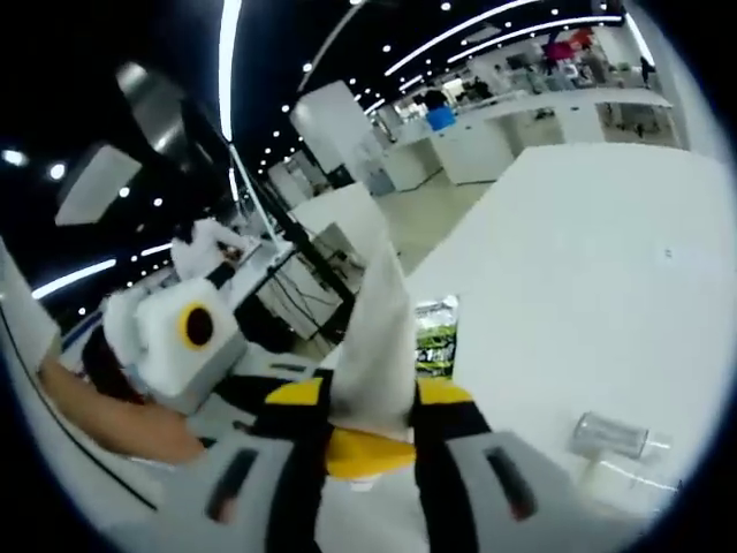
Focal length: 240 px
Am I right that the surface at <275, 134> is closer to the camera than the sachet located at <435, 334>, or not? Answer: nope
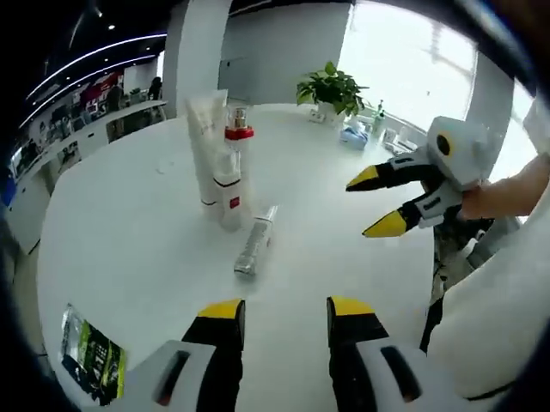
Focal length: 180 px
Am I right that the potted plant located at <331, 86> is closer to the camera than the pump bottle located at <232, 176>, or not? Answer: nope
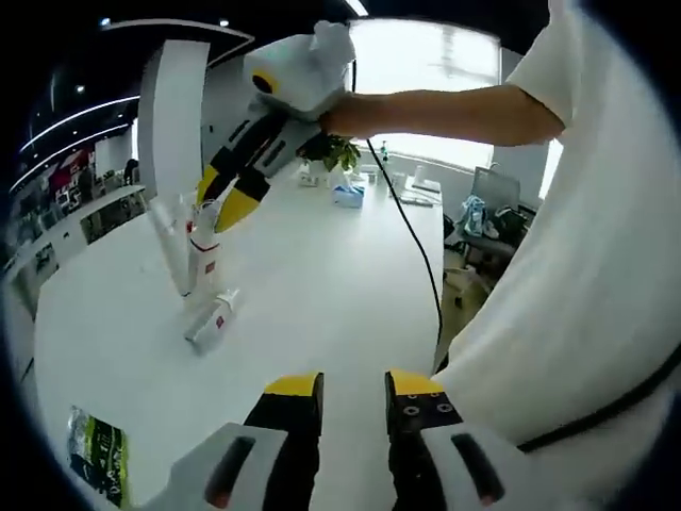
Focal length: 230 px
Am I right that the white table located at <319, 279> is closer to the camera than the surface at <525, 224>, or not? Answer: yep
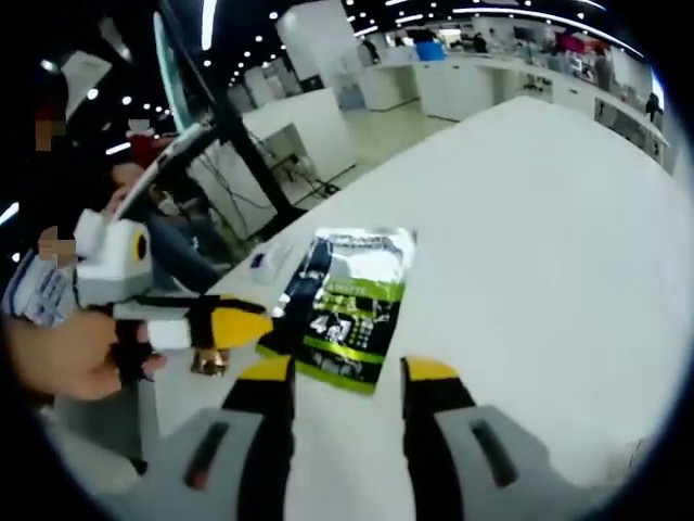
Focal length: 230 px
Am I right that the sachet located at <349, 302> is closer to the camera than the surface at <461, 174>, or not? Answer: yep
